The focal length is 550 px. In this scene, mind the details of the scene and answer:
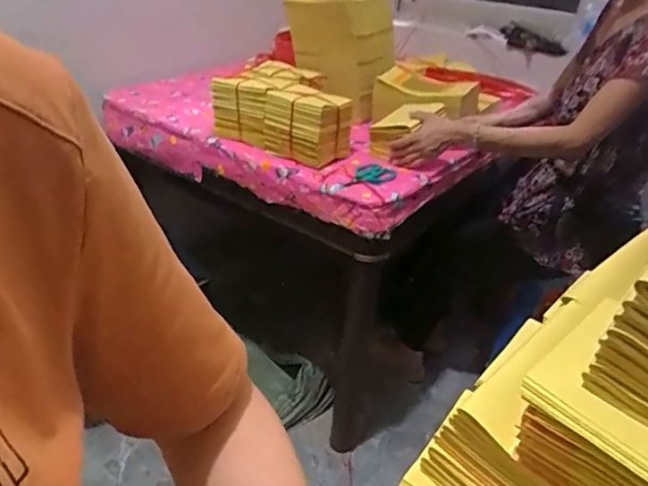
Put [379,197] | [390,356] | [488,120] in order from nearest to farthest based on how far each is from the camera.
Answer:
1. [379,197]
2. [488,120]
3. [390,356]

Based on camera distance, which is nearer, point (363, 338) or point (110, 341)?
point (110, 341)

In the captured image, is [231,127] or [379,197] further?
[231,127]

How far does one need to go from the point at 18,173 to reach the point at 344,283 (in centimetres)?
181.8

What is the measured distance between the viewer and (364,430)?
1.915m

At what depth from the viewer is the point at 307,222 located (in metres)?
1.238

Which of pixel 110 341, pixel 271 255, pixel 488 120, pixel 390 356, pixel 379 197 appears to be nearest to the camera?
pixel 110 341

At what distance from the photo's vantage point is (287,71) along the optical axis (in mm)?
1412

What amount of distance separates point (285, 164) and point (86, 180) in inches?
40.75

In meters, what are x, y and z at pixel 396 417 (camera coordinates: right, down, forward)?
(0.240, 0.579, 1.813)

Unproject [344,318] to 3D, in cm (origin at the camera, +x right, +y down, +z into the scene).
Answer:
(7.5, 27.4, 198.7)

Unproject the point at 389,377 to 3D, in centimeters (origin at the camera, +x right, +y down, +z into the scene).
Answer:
(22.2, 45.8, 186.4)

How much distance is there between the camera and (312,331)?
6.704 feet

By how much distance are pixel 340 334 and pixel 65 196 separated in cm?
183.8

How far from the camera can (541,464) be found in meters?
0.327

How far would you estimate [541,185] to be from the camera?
56.01 inches

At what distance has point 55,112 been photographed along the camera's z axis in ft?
0.632

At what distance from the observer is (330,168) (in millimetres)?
1241

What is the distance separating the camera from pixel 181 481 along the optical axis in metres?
0.332

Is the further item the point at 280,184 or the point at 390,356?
the point at 390,356

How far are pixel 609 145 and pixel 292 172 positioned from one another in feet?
2.429

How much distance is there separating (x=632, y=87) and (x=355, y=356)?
124.5 cm

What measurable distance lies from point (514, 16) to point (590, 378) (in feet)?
5.775
